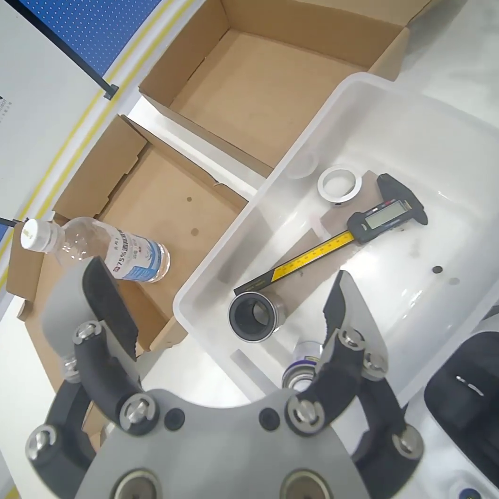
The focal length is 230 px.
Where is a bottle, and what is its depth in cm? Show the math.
Location: (130, 257)
Edges: (22, 229), (170, 263)
Size in the image = √((170 − 22)² + (263 − 229)²) = 152 px
Real size ≈ 18.3 cm
Depth = focal length × real size / size in the image = 230 × 18.3 / 152 = 27.7 cm
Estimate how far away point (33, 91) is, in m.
1.580
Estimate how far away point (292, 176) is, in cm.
23.6
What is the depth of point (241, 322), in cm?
23.6
